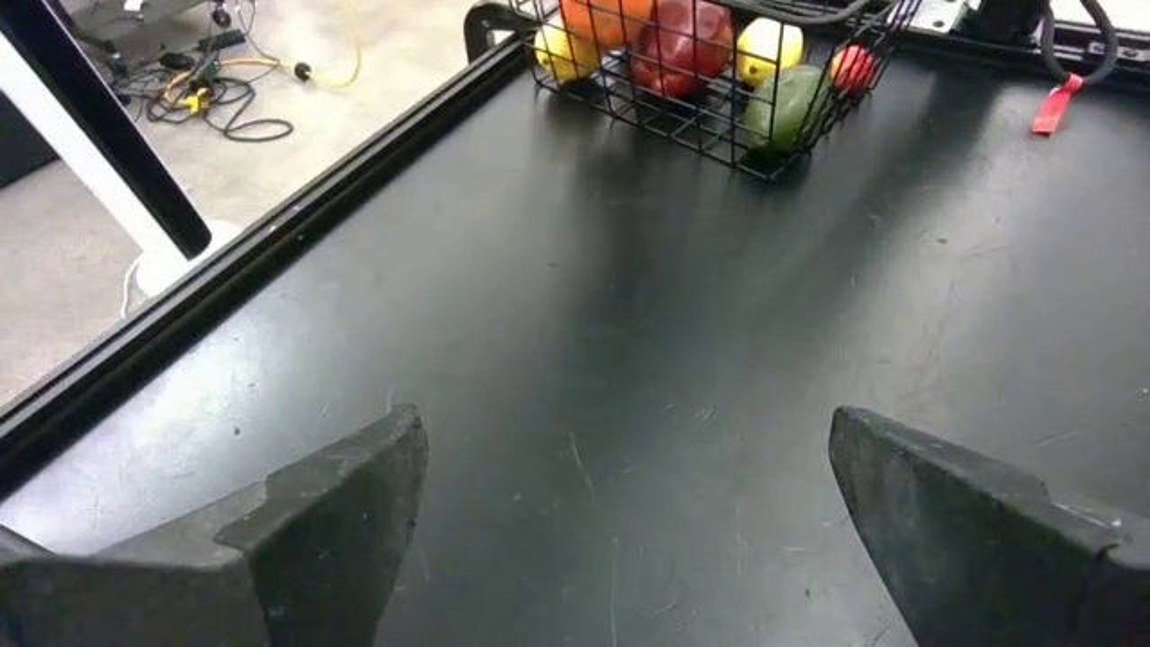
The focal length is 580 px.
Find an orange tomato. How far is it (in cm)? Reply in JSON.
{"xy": [617, 29], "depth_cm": 45.3}
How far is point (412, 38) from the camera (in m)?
2.534
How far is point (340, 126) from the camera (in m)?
2.125
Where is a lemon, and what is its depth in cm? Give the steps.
Position in the image: (757, 45)
Endpoints: (737, 52), (802, 52)
Size in the image = 802 - 737 = 65 px
Physical size: about 4.9 cm
Distance from the camera = focal length * physical size / size in the image = 580 * 4.9 / 65 = 43.7 cm
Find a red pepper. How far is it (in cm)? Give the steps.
Position in the image: (689, 36)
Endpoints: (636, 48), (732, 48)
Size in the image = 732 - 636 = 96 px
Physical size: about 7.3 cm
Distance from the camera = focal length * physical size / size in the image = 580 * 7.3 / 96 = 44.1 cm
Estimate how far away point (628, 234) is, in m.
0.380
